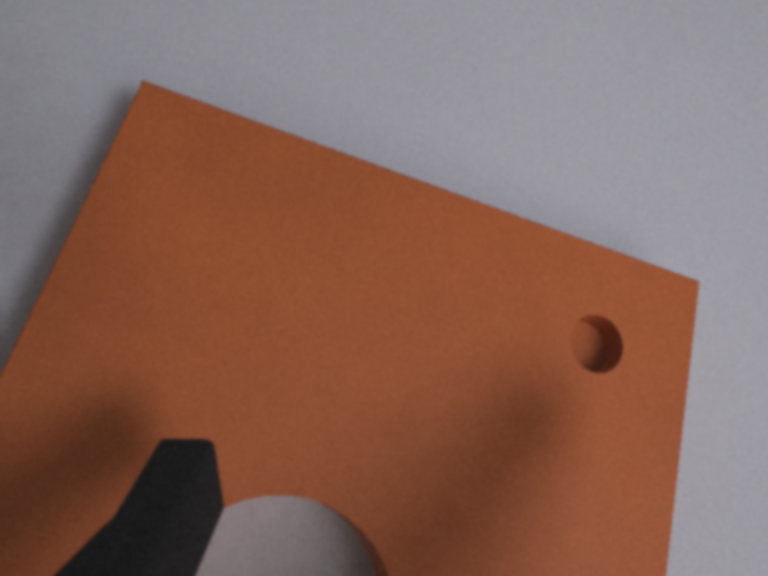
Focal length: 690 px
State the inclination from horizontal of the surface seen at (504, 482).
about 0 deg
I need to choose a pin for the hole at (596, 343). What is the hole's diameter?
about 14 mm
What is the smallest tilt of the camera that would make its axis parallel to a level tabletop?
about 72 deg
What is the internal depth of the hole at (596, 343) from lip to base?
about 8 mm
